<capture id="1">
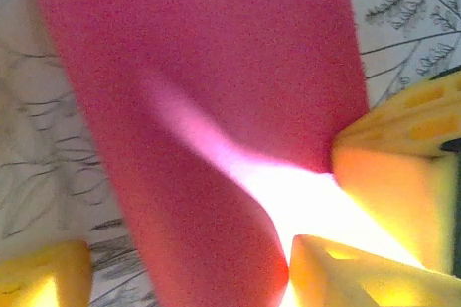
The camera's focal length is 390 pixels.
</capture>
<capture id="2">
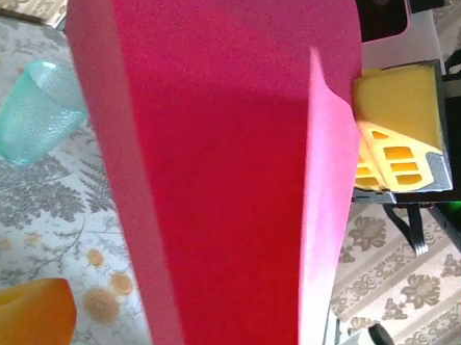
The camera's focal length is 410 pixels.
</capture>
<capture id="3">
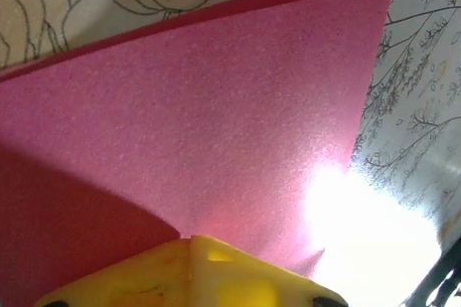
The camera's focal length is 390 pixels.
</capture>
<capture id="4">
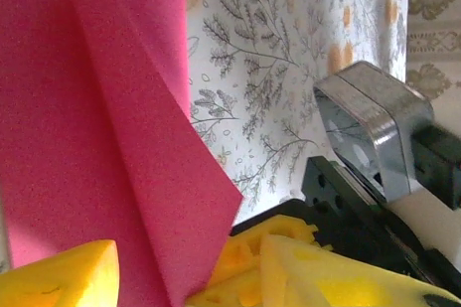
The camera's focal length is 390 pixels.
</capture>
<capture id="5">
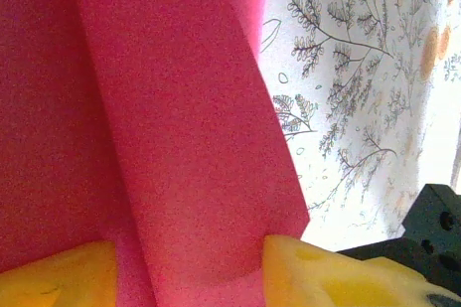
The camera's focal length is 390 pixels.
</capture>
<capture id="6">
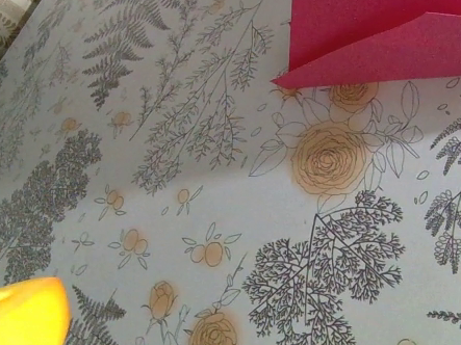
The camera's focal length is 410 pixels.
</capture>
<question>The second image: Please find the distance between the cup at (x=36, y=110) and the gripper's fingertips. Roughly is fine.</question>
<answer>About 39 centimetres from the cup at (x=36, y=110).</answer>
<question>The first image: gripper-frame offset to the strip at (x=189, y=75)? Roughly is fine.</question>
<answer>Roughly 0 centimetres to the left, 4 centimetres up and 2 centimetres forward.</answer>
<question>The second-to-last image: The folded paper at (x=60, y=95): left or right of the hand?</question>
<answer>Left.</answer>
